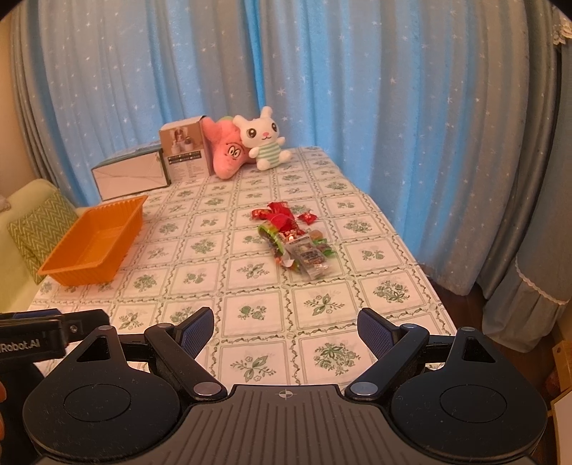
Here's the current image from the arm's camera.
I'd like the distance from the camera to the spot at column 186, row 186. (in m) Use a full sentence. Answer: The depth of the spot at column 186, row 186 is 0.760 m.
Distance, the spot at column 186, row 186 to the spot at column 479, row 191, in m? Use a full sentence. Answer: The direct distance between the spot at column 186, row 186 and the spot at column 479, row 191 works out to 1.149 m.
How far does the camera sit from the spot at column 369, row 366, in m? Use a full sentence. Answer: The distance between the lens and the spot at column 369, row 366 is 0.283 m.
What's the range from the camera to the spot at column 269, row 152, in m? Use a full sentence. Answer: The depth of the spot at column 269, row 152 is 0.748 m.
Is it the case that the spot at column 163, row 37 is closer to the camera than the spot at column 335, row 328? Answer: No.
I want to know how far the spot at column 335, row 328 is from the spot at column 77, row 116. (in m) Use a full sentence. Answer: The direct distance between the spot at column 335, row 328 and the spot at column 77, row 116 works out to 1.569 m.
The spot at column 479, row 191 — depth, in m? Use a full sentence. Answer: The camera sees the spot at column 479, row 191 at a depth of 0.912 m.
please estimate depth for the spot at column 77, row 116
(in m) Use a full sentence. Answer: The estimated depth of the spot at column 77, row 116 from the camera is 0.984 m.
